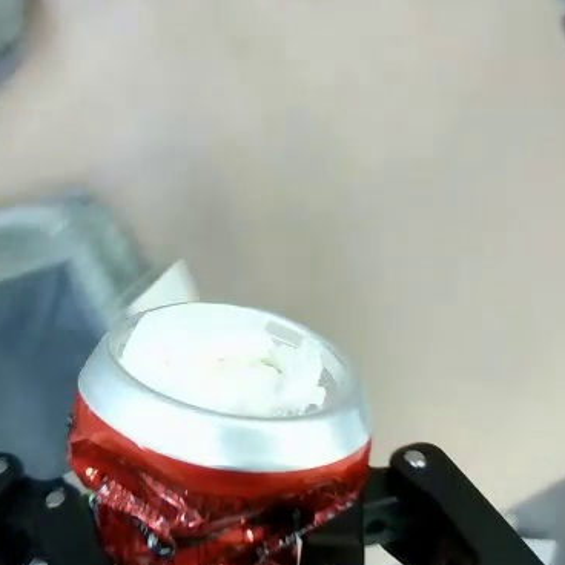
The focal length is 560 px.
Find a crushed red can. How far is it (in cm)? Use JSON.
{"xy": [209, 489], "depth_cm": 9.2}
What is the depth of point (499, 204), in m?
0.33
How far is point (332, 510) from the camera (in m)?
0.09
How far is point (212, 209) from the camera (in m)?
0.32
